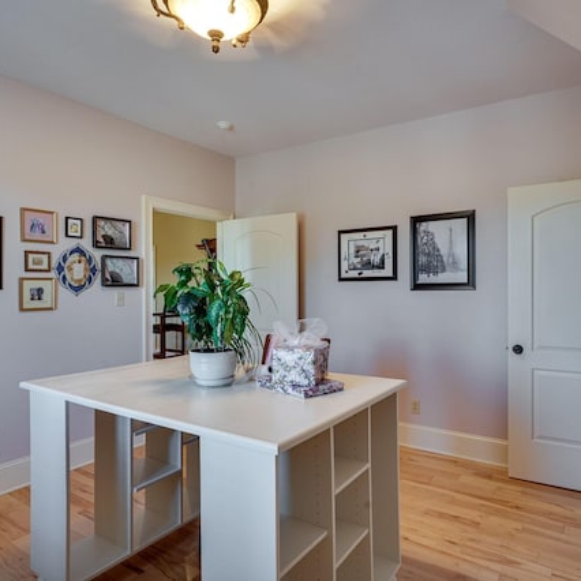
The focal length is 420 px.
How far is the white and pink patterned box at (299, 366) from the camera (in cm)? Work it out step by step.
Endpoints: (270, 363), (327, 363)
Physical size ≈ 21.0 cm
Apparent size = 327 − 270 = 57 px
Depth = focal length × physical size / apparent size = 420 × 21.0 / 57 = 154.7 cm
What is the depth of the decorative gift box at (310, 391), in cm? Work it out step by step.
Endpoints: (269, 389), (344, 385)
Physical size ≈ 27.2 cm
Apparent size = √((344 − 269)² + (389 − 385)²) = 75 px
Depth = focal length × physical size / apparent size = 420 × 27.2 / 75 = 152.3 cm
